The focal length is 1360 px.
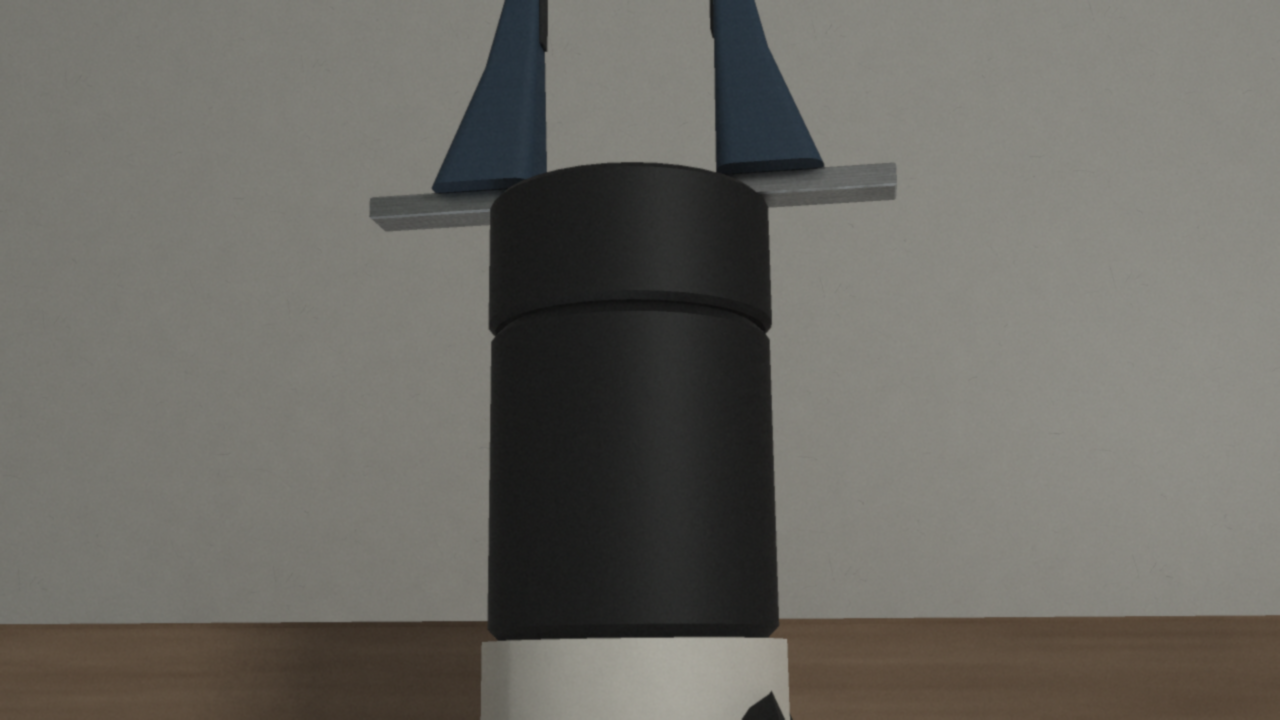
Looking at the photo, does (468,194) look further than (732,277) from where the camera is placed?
Yes

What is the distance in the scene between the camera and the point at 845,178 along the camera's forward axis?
1.095 feet

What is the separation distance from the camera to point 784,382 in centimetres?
118.0

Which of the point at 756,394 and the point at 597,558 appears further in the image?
the point at 756,394

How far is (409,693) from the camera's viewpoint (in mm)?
456

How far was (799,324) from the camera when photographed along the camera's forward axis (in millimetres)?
1189

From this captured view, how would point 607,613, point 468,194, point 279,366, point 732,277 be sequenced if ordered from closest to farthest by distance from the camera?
point 607,613, point 732,277, point 468,194, point 279,366

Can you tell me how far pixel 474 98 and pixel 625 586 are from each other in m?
0.14

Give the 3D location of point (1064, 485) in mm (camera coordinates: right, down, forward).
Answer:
(352, 104, 1128)

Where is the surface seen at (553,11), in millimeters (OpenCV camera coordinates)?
(-82, -329, 1287)

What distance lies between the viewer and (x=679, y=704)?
287 mm

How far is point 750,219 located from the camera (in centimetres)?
32.6

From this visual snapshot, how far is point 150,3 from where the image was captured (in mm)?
1352

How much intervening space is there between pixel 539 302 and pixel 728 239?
0.152 feet

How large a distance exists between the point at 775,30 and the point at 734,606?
1.02 metres

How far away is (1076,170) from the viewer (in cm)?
118.3

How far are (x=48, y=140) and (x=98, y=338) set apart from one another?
0.21m

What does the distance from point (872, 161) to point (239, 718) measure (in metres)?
0.88

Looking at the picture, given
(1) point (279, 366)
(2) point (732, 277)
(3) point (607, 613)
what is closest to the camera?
(3) point (607, 613)

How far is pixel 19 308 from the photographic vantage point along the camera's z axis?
4.269 ft

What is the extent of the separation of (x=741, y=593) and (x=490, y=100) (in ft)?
0.47

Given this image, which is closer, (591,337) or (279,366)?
(591,337)

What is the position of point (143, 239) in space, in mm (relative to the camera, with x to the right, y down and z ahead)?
(-473, -115, 1298)
